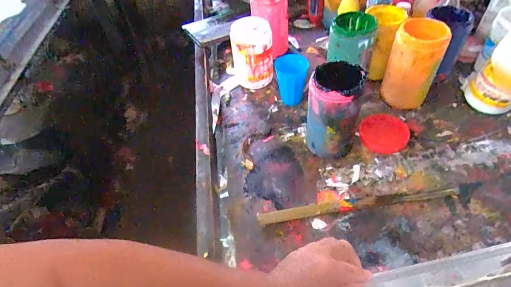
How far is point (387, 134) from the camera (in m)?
0.610
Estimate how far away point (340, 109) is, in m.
0.510
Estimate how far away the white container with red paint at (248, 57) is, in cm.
72.6
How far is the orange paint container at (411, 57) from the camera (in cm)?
62.9
